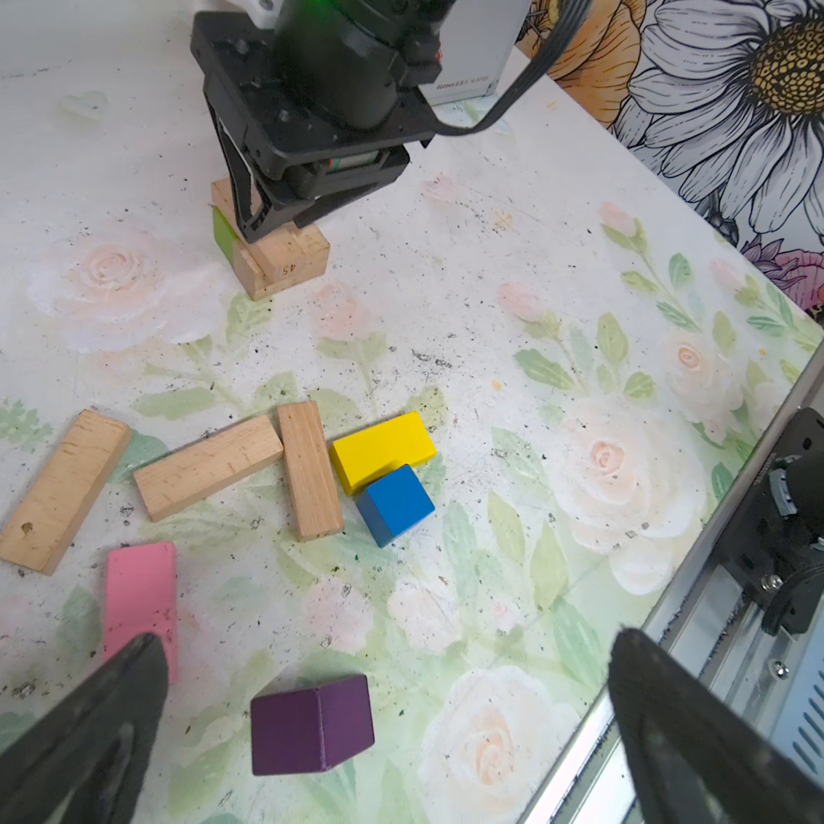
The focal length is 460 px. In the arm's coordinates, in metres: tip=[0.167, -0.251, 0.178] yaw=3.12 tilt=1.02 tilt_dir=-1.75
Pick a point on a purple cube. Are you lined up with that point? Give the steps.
Purple cube: pixel (309, 725)
Going straight down, the gripper lands at: (305, 681)
Offset right in the image ≈ 0.000 m
Offset up in the image ≈ -0.016 m
Image right, in the arm's axes = (cos(yaw), sin(yaw)) = (cos(3.12), sin(3.12)) = (-1.000, 0.022)
Image up, in the arm's axes = (-sin(yaw), cos(yaw)) = (-0.022, -1.000)
Move = offset right × image right + offset up × image up = 0.000 × (-1.000, 0.022) + (-0.016) × (-0.022, -1.000) = (0.000, 0.016) m
Target = tip + move = (0.167, -0.251) + (0.000, 0.016) = (0.167, -0.235) m
Length of the move = √(0.000² + 0.016²) = 0.016 m
Lined up (within 0.02 m)? 0.016 < 0.02, so yes
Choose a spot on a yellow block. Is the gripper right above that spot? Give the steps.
Yellow block: pixel (396, 444)
Going straight down, the gripper lands at: (305, 681)
Offset right in the image ≈ 0.043 m
Offset up in the image ≈ 0.119 m
Image right, in the arm's axes = (cos(yaw), sin(yaw)) = (cos(3.12), sin(3.12)) = (-1.000, 0.022)
Image up, in the arm's axes = (-sin(yaw), cos(yaw)) = (-0.022, -1.000)
Move = offset right × image right + offset up × image up = 0.043 × (-1.000, 0.022) + 0.119 × (-0.022, -1.000) = (-0.046, -0.118) m
Target = tip + move = (0.167, -0.251) + (-0.046, -0.118) = (0.121, -0.369) m
Length of the move = √((-0.046)² + (-0.118)²) = 0.127 m
Lined up (within 0.02 m)? 0.127 ≥ 0.02, so no
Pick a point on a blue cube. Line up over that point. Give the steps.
Blue cube: pixel (396, 505)
Going straight down, the gripper lands at: (305, 681)
Offset right in the image ≈ 0.039 m
Offset up in the image ≈ 0.078 m
Image right, in the arm's axes = (cos(yaw), sin(yaw)) = (cos(3.12), sin(3.12)) = (-1.000, 0.022)
Image up, in the arm's axes = (-sin(yaw), cos(yaw)) = (-0.022, -1.000)
Move = offset right × image right + offset up × image up = 0.039 × (-1.000, 0.022) + 0.078 × (-0.022, -1.000) = (-0.041, -0.077) m
Target = tip + move = (0.167, -0.251) + (-0.041, -0.077) = (0.126, -0.328) m
Length of the move = √((-0.041)² + (-0.077)²) = 0.087 m
Lined up before moving (within 0.02 m)? 0.087 ≥ 0.02, so no
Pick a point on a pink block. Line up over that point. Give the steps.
Pink block: pixel (140, 588)
Going straight down, the gripper lands at: (305, 681)
Offset right in the image ≈ -0.082 m
Offset up in the image ≈ 0.036 m
Image right, in the arm's axes = (cos(yaw), sin(yaw)) = (cos(3.12), sin(3.12)) = (-1.000, 0.022)
Image up, in the arm's axes = (-sin(yaw), cos(yaw)) = (-0.022, -1.000)
Move = offset right × image right + offset up × image up = -0.082 × (-1.000, 0.022) + 0.036 × (-0.022, -1.000) = (0.081, -0.038) m
Target = tip + move = (0.167, -0.251) + (0.081, -0.038) = (0.248, -0.289) m
Length of the move = √(0.081² + (-0.038)²) = 0.089 m
Lined up before moving (within 0.02 m)? 0.089 ≥ 0.02, so no
